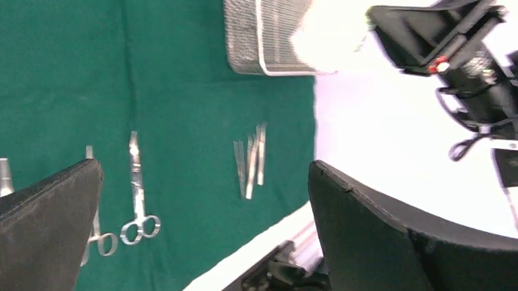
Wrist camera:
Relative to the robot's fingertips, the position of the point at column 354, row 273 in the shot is lower.
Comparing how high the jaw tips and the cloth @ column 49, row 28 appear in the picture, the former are lower.
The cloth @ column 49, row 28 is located 0.27 m from the end effector's fingertips.
